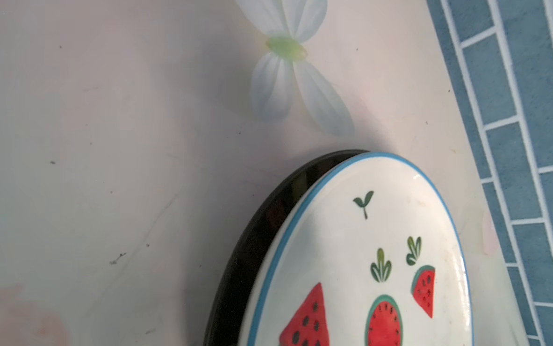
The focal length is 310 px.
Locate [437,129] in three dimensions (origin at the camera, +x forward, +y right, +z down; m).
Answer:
(0.311, 0.163, -0.038)

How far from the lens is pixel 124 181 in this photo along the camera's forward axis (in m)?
0.13

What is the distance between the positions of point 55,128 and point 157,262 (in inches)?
2.29

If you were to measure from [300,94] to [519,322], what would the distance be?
0.42 m

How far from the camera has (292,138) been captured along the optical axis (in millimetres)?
192

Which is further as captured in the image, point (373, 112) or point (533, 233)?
point (533, 233)

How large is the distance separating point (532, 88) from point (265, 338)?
0.37 meters

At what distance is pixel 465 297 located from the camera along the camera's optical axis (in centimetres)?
21.7

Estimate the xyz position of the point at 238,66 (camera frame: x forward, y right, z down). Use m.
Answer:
(0.179, -0.019, -0.051)

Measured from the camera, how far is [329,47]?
0.23 meters

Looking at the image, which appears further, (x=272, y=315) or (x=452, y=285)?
(x=452, y=285)

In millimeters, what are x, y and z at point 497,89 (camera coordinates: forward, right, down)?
(343, 245, -84)

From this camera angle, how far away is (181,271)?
136 mm

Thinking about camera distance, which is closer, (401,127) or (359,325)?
(359,325)

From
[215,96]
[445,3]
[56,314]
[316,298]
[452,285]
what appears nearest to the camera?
[56,314]

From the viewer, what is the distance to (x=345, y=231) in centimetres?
16.3

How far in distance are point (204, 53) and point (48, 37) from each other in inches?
2.43

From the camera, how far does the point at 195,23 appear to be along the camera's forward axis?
16.9cm

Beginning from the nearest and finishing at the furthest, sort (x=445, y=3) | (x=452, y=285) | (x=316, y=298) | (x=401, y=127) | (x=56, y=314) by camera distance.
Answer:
(x=56, y=314) < (x=316, y=298) < (x=452, y=285) < (x=401, y=127) < (x=445, y=3)

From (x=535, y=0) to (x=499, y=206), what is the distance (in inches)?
8.41

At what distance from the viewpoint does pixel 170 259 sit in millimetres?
134

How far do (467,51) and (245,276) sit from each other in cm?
35.9

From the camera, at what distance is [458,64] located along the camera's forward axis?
362 mm
